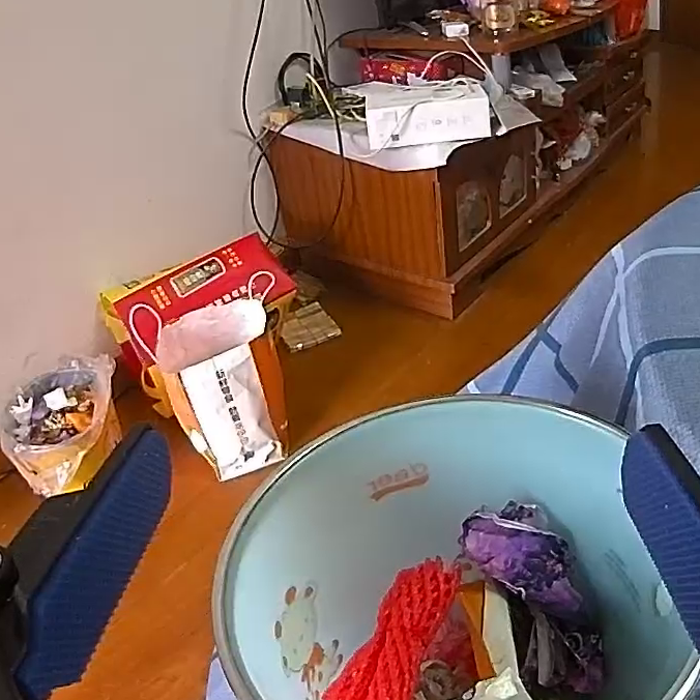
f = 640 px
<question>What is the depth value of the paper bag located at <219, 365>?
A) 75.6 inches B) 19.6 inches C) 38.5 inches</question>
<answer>C) 38.5 inches</answer>
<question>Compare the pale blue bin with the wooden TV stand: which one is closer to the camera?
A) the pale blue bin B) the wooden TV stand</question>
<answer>A) the pale blue bin</answer>
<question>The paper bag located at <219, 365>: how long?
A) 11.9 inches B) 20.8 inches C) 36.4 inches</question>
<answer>A) 11.9 inches</answer>
